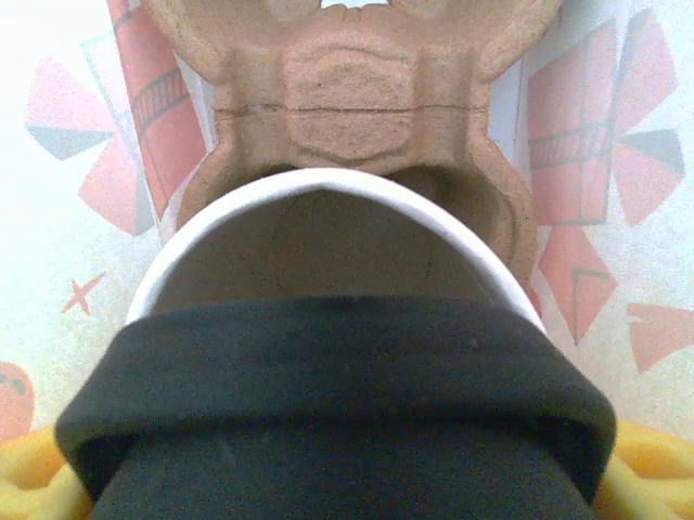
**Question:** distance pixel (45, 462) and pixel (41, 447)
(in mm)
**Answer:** about 3 millimetres

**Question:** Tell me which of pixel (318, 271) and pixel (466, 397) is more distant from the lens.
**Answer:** pixel (318, 271)

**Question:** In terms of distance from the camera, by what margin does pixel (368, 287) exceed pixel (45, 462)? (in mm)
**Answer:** about 86 millimetres

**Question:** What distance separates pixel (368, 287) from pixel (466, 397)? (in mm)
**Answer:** about 100 millimetres

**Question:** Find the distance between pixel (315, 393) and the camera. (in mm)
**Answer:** about 52 millimetres

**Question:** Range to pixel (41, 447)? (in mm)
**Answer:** about 68 millimetres

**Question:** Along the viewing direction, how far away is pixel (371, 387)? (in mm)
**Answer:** about 53 millimetres

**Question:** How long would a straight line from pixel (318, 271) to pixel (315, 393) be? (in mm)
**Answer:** about 98 millimetres

